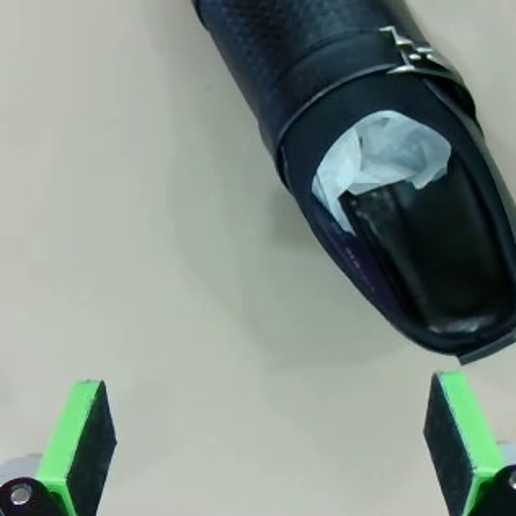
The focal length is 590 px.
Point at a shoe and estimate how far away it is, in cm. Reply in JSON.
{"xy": [346, 134], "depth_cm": 21.0}
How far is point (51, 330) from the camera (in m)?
0.362
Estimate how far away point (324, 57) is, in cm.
21.6
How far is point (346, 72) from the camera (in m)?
0.208
